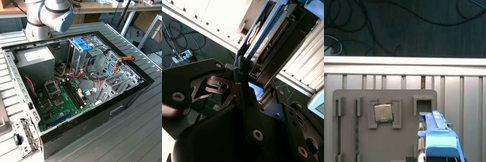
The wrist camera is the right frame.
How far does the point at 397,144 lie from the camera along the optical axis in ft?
1.542

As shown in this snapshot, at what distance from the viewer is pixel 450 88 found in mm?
479

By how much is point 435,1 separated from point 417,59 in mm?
956

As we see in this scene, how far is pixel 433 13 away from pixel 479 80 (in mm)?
935

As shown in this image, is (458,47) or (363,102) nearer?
(363,102)

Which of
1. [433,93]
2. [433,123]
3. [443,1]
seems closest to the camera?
[433,123]

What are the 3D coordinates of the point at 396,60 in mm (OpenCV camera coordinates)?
(-16, -42, 482)

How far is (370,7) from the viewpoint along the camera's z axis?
133.9 cm

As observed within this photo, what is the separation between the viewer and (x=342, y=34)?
52.94 inches

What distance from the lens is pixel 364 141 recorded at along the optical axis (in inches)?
18.55

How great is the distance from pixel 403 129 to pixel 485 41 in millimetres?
1034

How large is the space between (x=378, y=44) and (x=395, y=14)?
0.198 metres

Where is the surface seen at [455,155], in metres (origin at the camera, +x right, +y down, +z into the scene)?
(0.026, 0.038, 0.117)

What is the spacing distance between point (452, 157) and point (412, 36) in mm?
1250

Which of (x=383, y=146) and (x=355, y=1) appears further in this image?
(x=355, y=1)

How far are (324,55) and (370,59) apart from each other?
94.3 centimetres

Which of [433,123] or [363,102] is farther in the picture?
[363,102]

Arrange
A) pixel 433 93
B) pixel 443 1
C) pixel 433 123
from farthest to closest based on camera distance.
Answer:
pixel 443 1
pixel 433 93
pixel 433 123

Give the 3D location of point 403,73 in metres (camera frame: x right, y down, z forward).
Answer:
(-0.003, -0.016, 0.482)

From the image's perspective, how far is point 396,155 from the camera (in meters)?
0.470

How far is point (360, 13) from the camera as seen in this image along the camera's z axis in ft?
4.399

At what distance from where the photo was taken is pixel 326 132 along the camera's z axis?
484 mm

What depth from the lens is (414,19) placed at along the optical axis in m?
1.333
